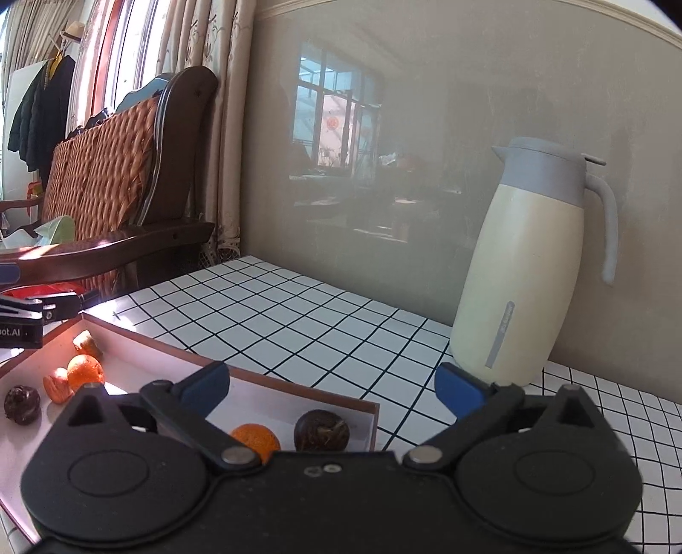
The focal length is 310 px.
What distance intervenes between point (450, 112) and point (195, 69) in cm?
48.4

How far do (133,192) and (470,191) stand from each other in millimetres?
601

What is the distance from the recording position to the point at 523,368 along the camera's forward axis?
0.980 feet

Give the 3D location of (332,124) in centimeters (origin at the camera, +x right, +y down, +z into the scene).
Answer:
(-0.2, -28.0, 49.1)

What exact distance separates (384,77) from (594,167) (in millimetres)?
335

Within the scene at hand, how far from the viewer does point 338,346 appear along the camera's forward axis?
375 mm

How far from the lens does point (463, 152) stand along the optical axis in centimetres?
39.3

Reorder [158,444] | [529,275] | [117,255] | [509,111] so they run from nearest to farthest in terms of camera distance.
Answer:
[158,444], [529,275], [509,111], [117,255]

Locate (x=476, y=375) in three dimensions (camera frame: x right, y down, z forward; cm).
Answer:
(16.2, 9.7, 32.6)

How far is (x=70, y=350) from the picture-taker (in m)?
0.26

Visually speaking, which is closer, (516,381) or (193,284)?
(516,381)

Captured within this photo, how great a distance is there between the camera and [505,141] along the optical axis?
0.35 meters

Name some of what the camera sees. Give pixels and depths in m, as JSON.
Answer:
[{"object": "orange", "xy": [255, 439], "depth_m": 0.194}, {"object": "dark fruit", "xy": [322, 431], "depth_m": 0.206}, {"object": "cream jug", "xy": [533, 273], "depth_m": 0.267}]

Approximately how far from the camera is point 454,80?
1.189ft

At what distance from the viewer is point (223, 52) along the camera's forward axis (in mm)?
502

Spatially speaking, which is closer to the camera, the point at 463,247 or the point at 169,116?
the point at 463,247

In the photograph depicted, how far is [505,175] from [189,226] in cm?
53.3

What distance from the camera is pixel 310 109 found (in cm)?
50.4
